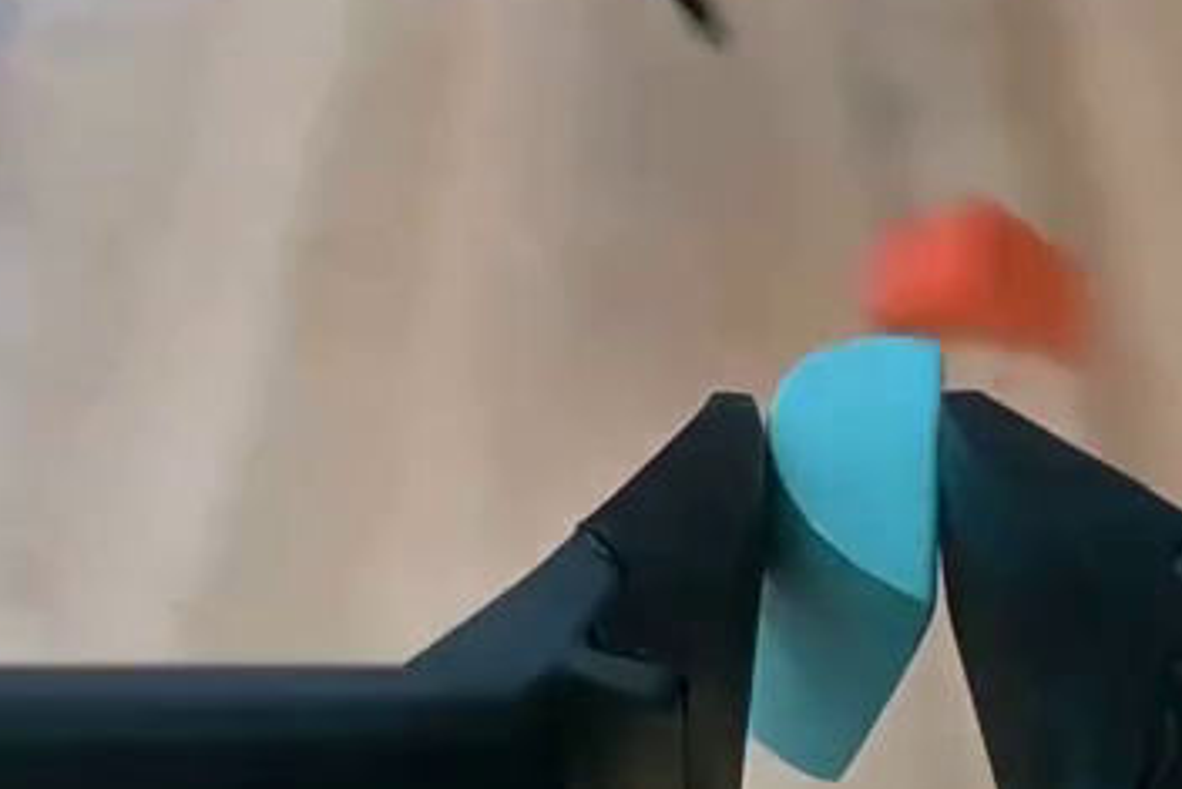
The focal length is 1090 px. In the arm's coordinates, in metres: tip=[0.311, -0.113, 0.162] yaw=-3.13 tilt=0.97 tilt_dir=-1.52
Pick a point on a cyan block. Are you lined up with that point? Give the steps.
Cyan block: pixel (844, 532)
Spot straight below the gripper: (834, 461)
Offset right in the picture ≈ 0.000 m
Offset up in the picture ≈ -0.011 m
Picture right, in the arm's axes = (cos(yaw), sin(yaw)) = (cos(-3.13), sin(-3.13)) = (-1.000, -0.012)
Picture up, in the arm's axes = (-sin(yaw), cos(yaw)) = (0.012, -1.000)
Move = offset right × picture right + offset up × picture up = 0.000 × (-1.000, -0.012) + (-0.011) × (0.012, -1.000) = (0.000, 0.011) m
Goal = tip + move = (0.311, -0.113) + (0.000, 0.011) = (0.311, -0.102) m
Distance to move = √(0.000² + 0.011²) = 0.011 m
Lined up (within 0.02 m)? 0.011 < 0.02, so yes
